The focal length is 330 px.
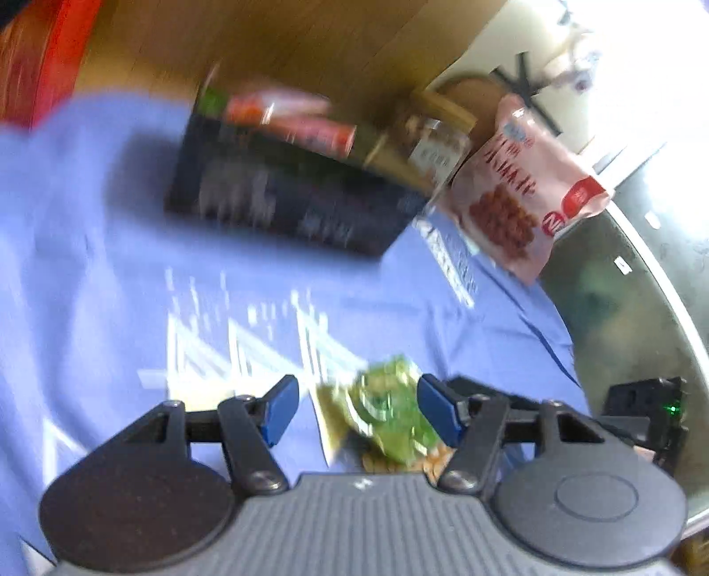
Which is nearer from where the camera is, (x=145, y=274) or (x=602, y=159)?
(x=145, y=274)

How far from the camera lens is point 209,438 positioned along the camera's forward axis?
0.082 meters

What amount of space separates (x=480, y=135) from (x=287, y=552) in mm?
519

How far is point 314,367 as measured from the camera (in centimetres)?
19.2

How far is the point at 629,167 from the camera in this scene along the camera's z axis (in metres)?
0.458

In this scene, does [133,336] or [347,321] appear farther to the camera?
[347,321]

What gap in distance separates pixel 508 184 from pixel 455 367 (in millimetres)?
299

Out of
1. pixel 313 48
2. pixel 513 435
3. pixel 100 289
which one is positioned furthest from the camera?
pixel 313 48

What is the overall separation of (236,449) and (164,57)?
1.305 feet

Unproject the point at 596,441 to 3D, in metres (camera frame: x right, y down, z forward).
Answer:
(0.058, 0.034, 0.062)

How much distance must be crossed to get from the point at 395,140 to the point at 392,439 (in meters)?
0.325

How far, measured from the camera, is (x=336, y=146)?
0.259 meters

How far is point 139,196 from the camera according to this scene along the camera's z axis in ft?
0.593

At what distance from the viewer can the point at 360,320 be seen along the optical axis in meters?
0.237

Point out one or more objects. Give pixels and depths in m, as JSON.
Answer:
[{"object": "green packet", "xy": [390, 411], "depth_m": 0.179}, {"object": "blue cloth", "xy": [89, 265], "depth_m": 0.135}, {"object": "pink bag", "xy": [523, 191], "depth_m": 0.411}, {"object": "black box", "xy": [284, 194], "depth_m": 0.212}, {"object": "jar", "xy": [426, 145], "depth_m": 0.341}]

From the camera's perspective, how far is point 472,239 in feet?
1.528

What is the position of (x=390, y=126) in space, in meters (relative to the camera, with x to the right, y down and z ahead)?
(0.033, -0.220, 0.365)

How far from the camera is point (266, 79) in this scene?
307 mm
